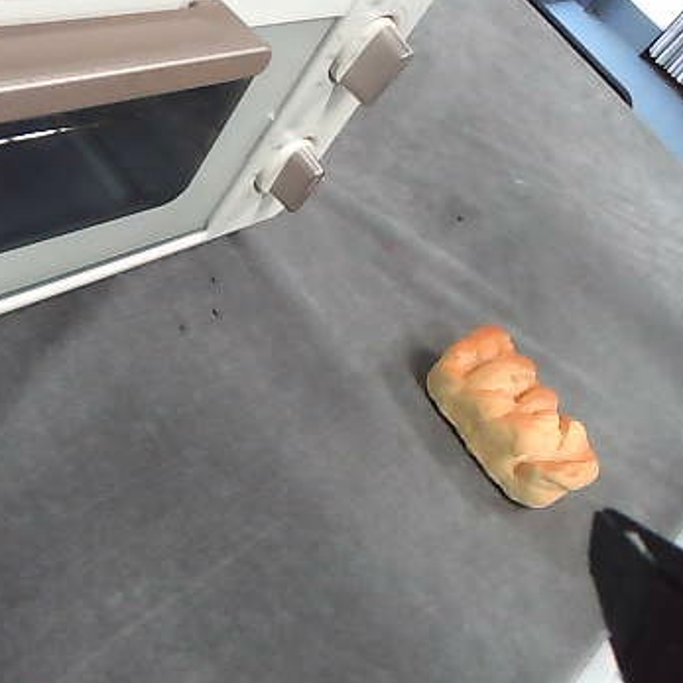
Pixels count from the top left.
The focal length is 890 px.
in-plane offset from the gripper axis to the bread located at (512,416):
Right 121 mm / down 144 mm.
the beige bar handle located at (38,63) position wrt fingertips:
Left 63 mm / up 54 mm / forward 129 mm.
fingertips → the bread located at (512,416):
381 mm.
